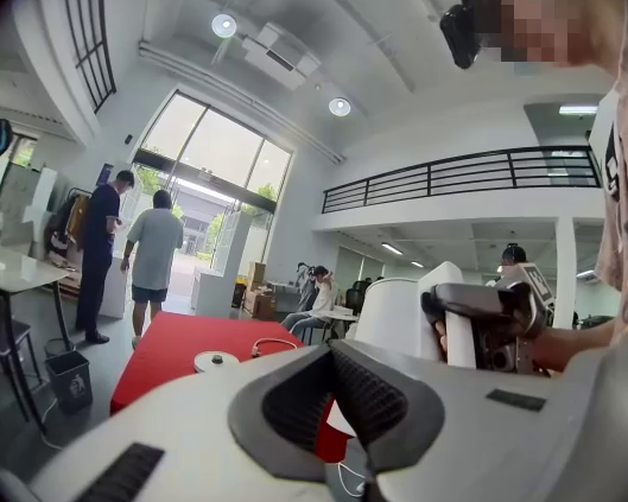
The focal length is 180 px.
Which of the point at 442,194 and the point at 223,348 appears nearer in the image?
the point at 223,348

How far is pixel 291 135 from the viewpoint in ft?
13.644

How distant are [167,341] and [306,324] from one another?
5.455ft

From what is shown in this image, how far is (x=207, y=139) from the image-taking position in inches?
127.73

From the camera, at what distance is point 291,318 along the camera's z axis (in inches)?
89.22

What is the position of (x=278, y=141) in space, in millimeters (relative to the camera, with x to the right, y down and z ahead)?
(-925, -2784, 4152)

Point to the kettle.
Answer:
[392,310]

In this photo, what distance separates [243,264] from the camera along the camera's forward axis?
3.818m

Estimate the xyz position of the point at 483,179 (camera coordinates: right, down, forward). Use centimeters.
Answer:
(260.8, -113.7, 200.6)

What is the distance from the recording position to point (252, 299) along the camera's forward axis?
3.195m

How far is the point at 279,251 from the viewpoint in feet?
13.427

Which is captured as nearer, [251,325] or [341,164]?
[251,325]

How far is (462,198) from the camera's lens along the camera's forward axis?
85.41 inches

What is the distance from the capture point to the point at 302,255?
176.52 inches

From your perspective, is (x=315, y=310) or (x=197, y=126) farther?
(x=197, y=126)

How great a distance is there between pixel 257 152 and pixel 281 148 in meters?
0.709

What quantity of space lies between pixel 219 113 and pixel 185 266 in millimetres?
3473

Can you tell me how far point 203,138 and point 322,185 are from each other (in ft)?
10.366
